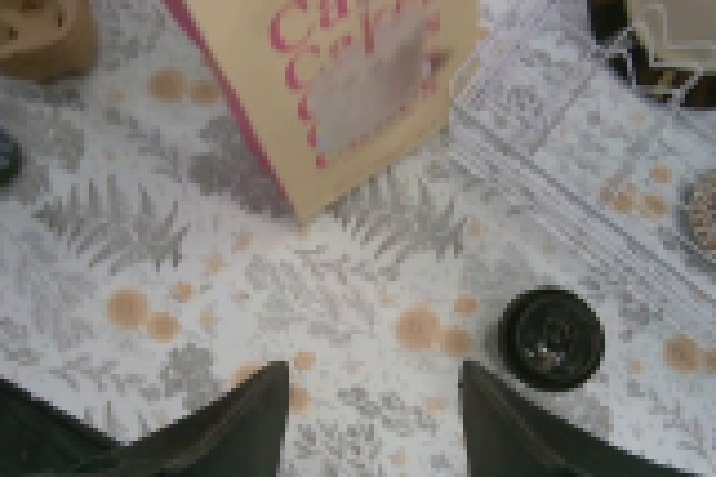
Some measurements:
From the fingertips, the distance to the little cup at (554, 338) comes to 11.8 inches.
